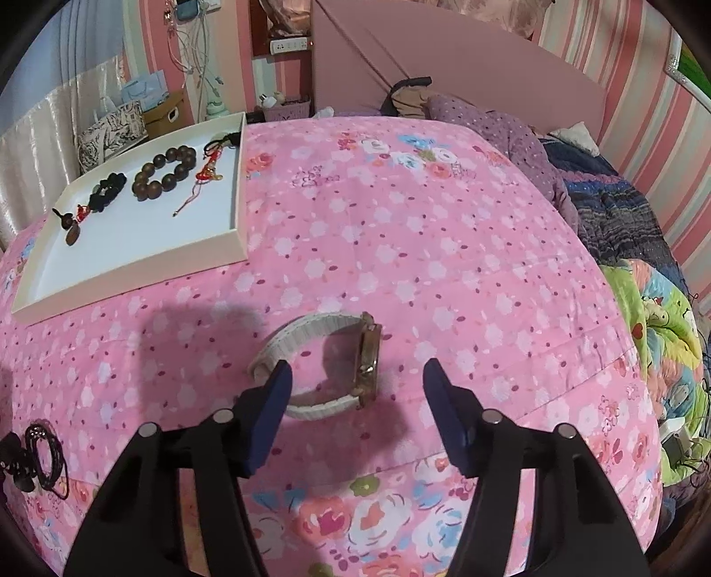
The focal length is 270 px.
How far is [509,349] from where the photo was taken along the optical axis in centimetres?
16.9

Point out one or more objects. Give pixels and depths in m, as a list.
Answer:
- bedspread [467,249]: 0.210 m
- tray [133,266]: 0.158 m

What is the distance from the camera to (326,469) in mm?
128

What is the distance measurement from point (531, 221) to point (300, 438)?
0.294 meters

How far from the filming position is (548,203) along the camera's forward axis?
0.281 m

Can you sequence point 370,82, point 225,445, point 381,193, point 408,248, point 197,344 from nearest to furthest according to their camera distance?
point 225,445, point 197,344, point 408,248, point 381,193, point 370,82

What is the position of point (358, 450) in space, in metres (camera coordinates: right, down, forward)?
(0.002, 0.089, 0.136)

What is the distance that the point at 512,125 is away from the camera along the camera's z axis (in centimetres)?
71.6

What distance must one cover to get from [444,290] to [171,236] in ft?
0.791

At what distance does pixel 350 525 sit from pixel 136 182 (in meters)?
0.389

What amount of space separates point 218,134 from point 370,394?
0.365 m

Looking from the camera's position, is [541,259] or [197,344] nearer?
[197,344]

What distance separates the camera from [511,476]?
0.046 metres

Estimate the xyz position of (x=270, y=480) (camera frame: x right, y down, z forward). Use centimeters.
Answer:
(-4.8, 10.6, 12.2)

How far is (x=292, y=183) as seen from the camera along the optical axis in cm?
24.2

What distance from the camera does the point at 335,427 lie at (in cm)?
14.2

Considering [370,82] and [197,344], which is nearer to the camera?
[197,344]

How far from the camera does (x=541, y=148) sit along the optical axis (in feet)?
2.365
